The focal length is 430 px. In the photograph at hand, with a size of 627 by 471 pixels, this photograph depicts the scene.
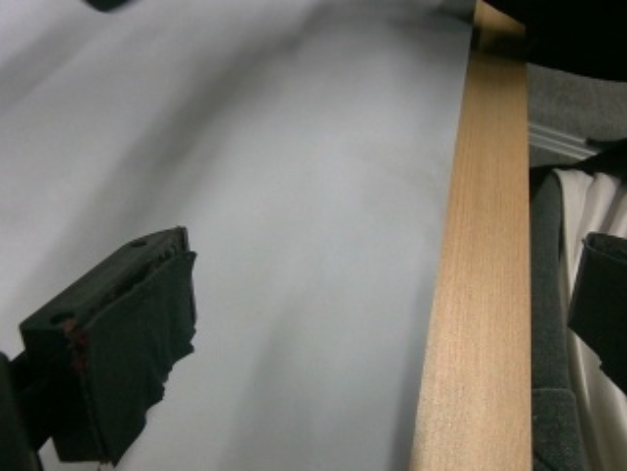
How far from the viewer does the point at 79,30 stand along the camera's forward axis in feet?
0.71

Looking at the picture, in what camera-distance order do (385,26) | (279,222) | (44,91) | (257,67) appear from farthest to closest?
1. (385,26)
2. (257,67)
3. (44,91)
4. (279,222)

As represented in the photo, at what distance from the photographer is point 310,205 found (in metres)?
0.17

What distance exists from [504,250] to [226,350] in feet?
0.42

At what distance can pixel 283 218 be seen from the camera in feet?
0.53

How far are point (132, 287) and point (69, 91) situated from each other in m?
0.16

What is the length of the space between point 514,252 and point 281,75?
0.458ft

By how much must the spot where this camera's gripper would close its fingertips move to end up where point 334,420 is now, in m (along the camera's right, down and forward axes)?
(-0.011, 0.046, 0.010)

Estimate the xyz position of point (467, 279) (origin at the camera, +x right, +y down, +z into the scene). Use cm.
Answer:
(6.6, 1.9, 17.7)

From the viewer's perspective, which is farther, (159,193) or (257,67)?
(257,67)

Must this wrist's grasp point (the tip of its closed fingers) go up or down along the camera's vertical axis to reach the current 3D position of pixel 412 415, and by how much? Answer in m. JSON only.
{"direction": "down", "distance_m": 0.046}

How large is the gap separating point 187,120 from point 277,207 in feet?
0.20

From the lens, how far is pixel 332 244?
15.7 centimetres

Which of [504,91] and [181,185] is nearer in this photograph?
[181,185]

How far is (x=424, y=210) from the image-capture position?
0.561ft

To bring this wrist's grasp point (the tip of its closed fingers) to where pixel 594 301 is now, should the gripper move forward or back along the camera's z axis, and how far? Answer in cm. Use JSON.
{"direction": "back", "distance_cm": 3.0}

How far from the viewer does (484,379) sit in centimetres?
15.3

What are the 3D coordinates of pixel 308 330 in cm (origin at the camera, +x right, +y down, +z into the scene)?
(-0.1, 3.1, 13.8)

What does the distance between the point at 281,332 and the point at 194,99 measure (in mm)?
118

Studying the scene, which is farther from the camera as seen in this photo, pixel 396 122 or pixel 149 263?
pixel 396 122

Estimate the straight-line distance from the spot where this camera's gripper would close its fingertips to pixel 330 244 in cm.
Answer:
4.6

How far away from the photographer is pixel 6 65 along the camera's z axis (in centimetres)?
19.8

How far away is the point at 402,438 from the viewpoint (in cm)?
12.2

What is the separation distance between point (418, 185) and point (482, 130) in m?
0.08

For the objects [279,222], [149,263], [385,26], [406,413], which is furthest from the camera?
[385,26]

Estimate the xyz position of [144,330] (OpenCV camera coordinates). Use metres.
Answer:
(-0.029, 0.016, 0.076)

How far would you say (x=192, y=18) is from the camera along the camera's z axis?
23.2 centimetres
